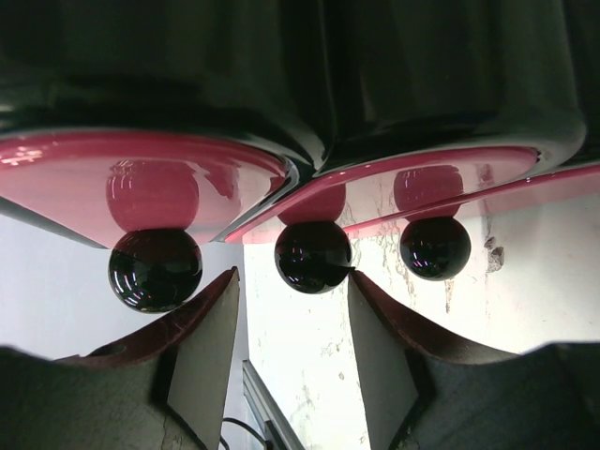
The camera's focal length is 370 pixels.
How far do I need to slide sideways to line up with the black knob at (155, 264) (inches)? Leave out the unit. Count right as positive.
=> -1.7
